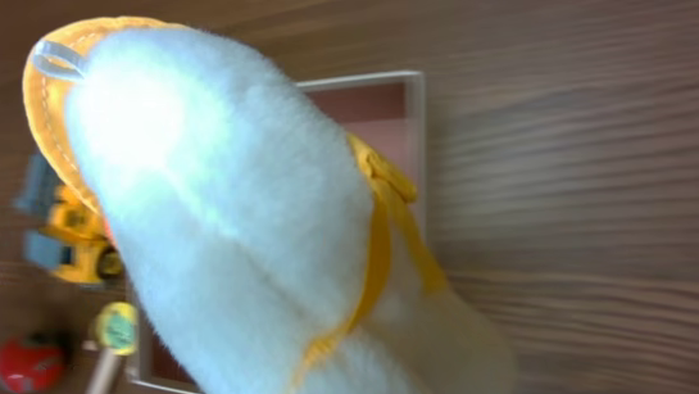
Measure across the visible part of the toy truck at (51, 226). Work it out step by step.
Actual size ~ 10.1 cm
Opposite edges: (21, 194), (104, 282)
Size in pixels = sqrt((104 - 21)**2 + (282 - 194)**2) = 121 px
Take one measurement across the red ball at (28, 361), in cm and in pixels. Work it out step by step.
Actual size ~ 5.2 cm
Opposite edges: (24, 338), (35, 391)
Size in pixels = sqrt((35 - 24)**2 + (391 - 338)**2) = 54 px
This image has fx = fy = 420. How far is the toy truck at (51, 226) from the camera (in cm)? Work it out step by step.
Distance from the camera = focal length * actual size / size in pixels = 420 * 10.1 / 121 = 35.1 cm
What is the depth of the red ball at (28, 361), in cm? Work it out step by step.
Distance from the camera = focal length * actual size / size in pixels = 420 * 5.2 / 54 = 40.4 cm
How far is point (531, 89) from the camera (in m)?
0.276
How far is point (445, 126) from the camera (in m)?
0.296
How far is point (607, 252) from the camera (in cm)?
26.1
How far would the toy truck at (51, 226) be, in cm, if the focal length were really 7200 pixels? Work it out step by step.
Distance from the camera = focal length * actual size / size in pixels = 7200 * 10.1 / 121 = 601.0 cm
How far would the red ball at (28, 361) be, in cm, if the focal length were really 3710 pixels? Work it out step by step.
Distance from the camera = focal length * actual size / size in pixels = 3710 * 5.2 / 54 = 357.3 cm
